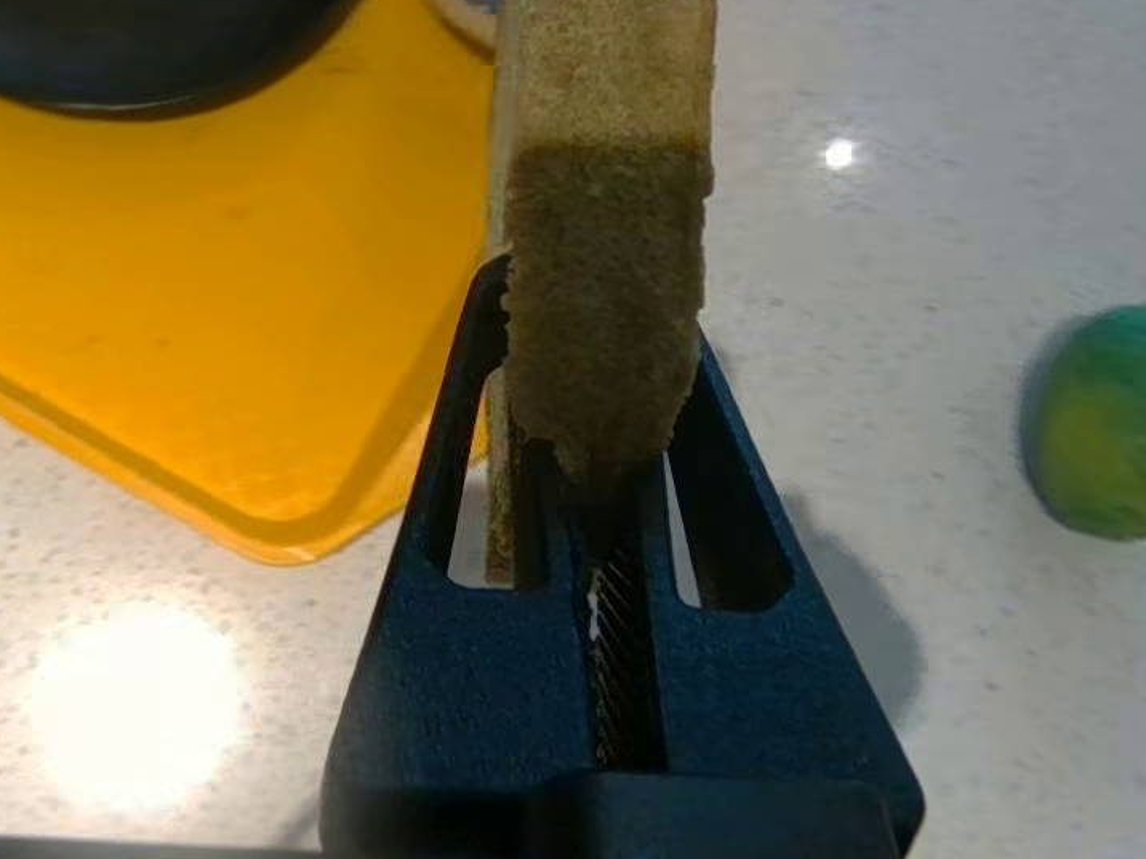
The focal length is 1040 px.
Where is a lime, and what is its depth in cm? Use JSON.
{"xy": [1132, 418], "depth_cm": 33.3}
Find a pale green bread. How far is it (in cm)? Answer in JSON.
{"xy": [605, 125], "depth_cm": 7.9}
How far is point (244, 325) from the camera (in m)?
0.362
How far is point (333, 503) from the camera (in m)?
0.350
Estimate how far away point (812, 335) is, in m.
0.386
